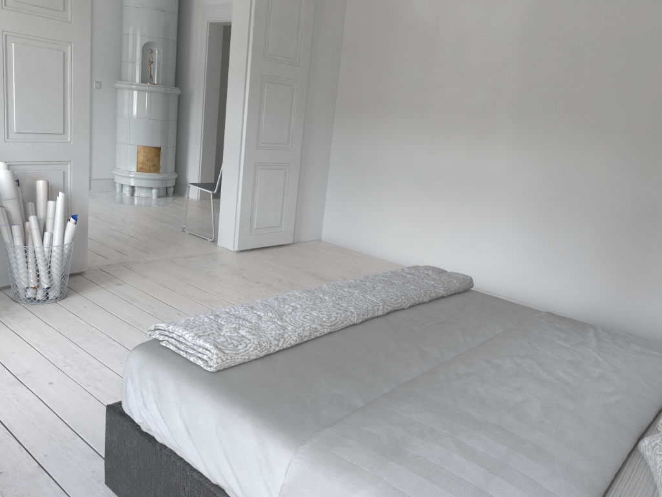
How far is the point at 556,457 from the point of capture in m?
1.22

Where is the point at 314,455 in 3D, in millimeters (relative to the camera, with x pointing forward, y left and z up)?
(1233, 35, -450)

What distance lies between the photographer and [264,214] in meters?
5.03

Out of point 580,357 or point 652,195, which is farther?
point 652,195

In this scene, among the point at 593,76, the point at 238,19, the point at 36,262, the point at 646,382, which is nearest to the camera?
the point at 646,382

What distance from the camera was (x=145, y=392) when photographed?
1.57 metres

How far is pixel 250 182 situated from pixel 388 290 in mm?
2858

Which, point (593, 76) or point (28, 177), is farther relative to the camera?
point (593, 76)

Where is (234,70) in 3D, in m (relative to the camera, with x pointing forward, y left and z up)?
(4.70, 0.79, 1.44)

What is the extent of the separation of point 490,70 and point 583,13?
0.74m

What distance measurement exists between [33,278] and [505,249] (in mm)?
3310

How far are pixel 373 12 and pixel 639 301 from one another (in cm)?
322

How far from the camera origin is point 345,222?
18.2ft

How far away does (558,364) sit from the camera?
5.39 feet

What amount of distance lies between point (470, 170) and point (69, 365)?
129 inches

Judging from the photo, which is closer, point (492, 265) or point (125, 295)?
point (125, 295)

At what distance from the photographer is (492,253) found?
4.58 meters

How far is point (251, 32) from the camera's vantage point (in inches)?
177

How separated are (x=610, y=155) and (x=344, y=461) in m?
3.49

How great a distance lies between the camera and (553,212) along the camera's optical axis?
13.9 ft

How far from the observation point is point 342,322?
6.14 ft

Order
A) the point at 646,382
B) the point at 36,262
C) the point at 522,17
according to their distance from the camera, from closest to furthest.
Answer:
1. the point at 646,382
2. the point at 36,262
3. the point at 522,17

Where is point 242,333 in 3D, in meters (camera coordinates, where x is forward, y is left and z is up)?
(1.67, 0.26, -0.25)
